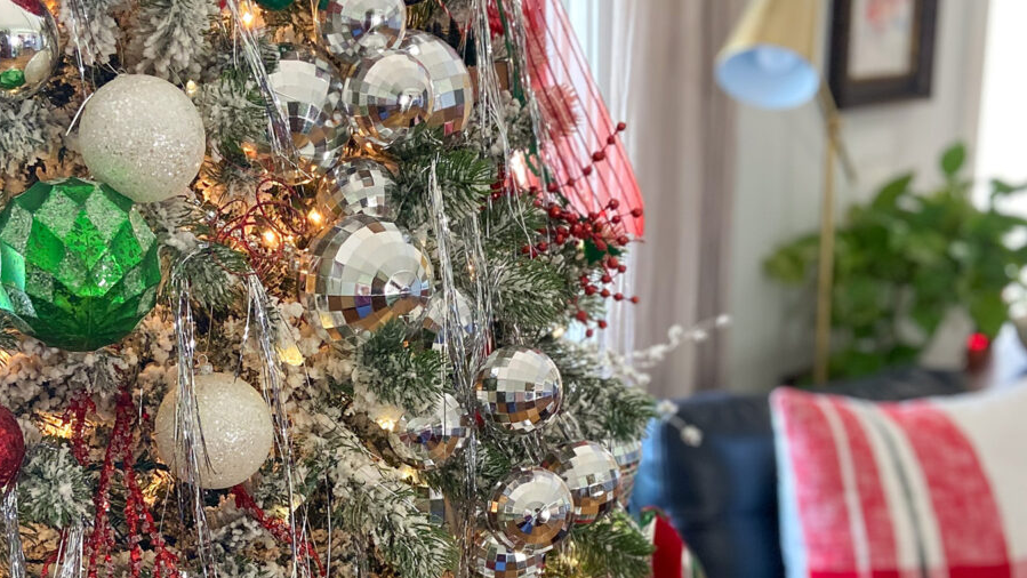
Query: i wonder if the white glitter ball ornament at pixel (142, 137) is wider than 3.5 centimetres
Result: Yep.
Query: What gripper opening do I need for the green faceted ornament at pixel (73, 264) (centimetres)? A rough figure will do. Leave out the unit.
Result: 10
